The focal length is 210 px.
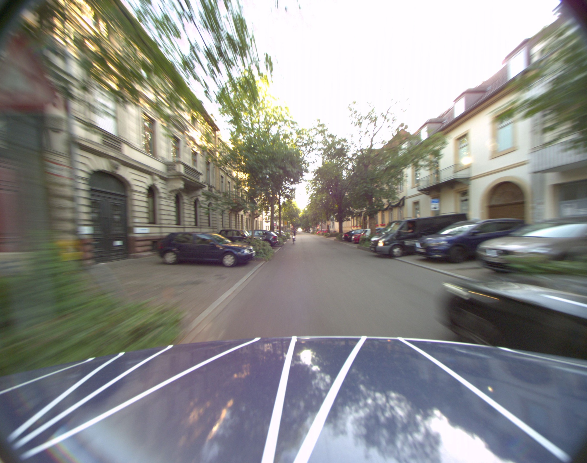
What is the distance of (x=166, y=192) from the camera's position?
1281cm

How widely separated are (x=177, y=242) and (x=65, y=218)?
3.52 metres

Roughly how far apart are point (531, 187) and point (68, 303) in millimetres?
16526

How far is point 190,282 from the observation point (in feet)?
21.8

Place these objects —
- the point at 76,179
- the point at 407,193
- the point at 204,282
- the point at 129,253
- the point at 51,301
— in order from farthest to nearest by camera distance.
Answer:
1. the point at 407,193
2. the point at 129,253
3. the point at 76,179
4. the point at 204,282
5. the point at 51,301

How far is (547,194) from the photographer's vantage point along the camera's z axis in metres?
9.49

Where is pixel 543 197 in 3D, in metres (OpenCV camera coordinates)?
(11.61, -1.70, 9.62)

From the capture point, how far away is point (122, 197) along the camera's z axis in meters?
10.1

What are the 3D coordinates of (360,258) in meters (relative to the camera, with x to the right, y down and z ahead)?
(3.82, 1.44, 11.97)

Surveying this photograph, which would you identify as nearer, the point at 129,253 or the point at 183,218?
the point at 129,253

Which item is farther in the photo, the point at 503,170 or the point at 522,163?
the point at 503,170

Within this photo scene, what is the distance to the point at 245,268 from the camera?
897cm

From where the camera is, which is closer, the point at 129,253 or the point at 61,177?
the point at 61,177

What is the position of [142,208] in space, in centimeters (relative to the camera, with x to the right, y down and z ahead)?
(-808, -133, 1097)

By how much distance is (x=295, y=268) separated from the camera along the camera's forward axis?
9116mm

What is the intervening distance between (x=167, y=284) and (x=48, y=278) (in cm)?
446

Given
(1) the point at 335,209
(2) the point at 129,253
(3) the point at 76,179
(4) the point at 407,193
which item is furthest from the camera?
(1) the point at 335,209

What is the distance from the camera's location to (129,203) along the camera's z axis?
404 inches

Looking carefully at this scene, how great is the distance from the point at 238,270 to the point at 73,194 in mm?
6520

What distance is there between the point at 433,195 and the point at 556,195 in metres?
8.24

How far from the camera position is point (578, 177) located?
841cm

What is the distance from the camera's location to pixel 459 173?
14.6m

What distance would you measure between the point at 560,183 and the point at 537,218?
1.71 metres
